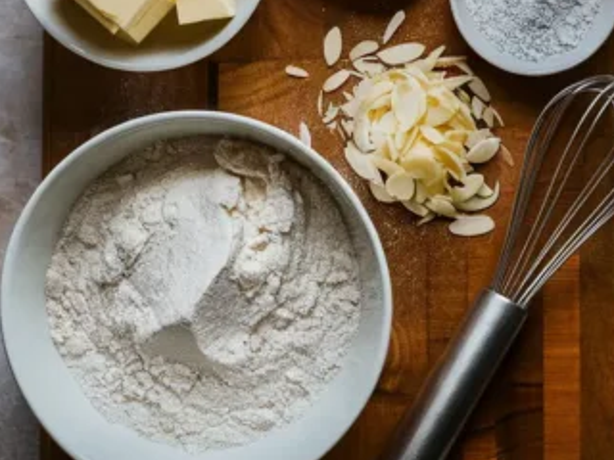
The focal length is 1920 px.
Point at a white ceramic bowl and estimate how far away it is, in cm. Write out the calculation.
Position in the image: (127, 443)
Opposite edges: (20, 217), (334, 443)
Size in the image = √((334 − 20)² + (443 − 217)²) = 387 px
Physical size ≈ 18.4 cm
Distance from the camera = focal length × physical size ÷ size in the image = 1920 × 18.4 ÷ 387 = 91.3 cm
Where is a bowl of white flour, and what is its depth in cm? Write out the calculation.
Position in the image: (196, 307)
Opposite edges: (58, 165), (330, 445)
Size in the image = √((330 − 58)² + (445 − 165)²) = 390 px
Physical size ≈ 18.6 cm
Distance from the camera = focal length × physical size ÷ size in the image = 1920 × 18.6 ÷ 390 = 91.6 cm
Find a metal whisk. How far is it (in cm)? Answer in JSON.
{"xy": [534, 250], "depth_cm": 95.7}
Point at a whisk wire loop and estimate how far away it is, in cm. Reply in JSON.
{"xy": [563, 175], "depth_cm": 95.9}
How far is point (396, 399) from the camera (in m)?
0.952
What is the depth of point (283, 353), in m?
0.914
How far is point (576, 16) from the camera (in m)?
0.951
